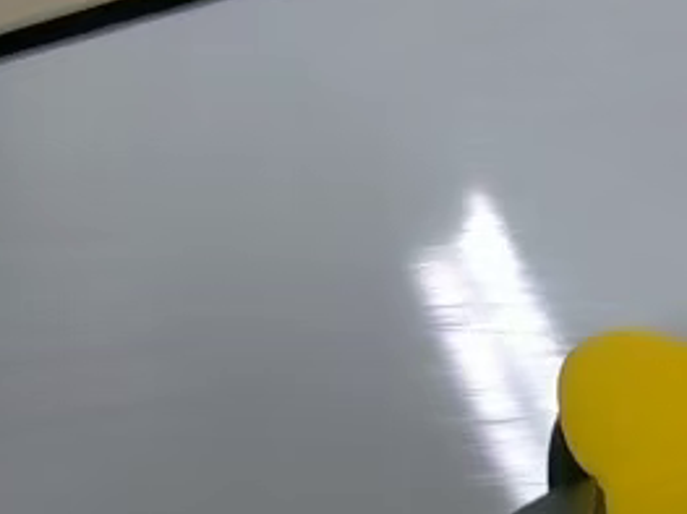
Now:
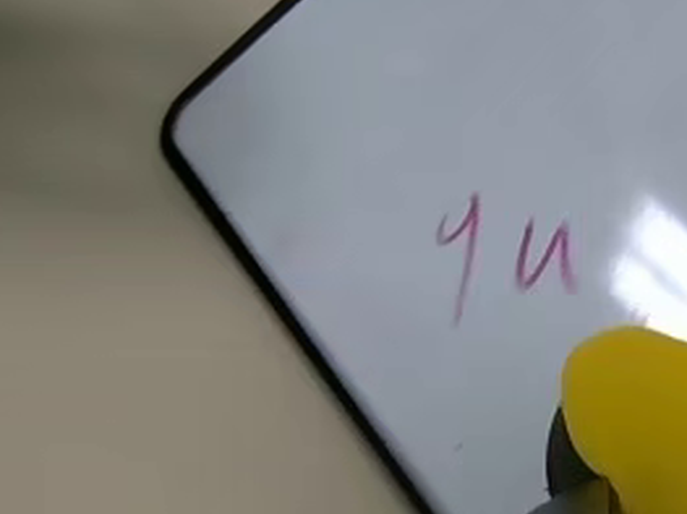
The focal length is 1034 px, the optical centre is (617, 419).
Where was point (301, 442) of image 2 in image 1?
out of view
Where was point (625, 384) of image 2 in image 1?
moved
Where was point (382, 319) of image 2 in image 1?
out of view
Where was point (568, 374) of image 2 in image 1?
moved
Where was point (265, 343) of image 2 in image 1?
out of view
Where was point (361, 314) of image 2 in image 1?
out of view
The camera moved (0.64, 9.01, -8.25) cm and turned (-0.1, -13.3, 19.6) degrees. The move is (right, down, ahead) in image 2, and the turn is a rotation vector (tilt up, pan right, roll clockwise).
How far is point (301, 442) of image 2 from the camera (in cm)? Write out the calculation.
Match in image 1: out of view, so can't triangulate
Depth ≈ 19.7 cm
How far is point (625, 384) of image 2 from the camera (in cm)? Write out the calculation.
Match in image 1: it moved, so can't triangulate
Depth ≈ 10.2 cm
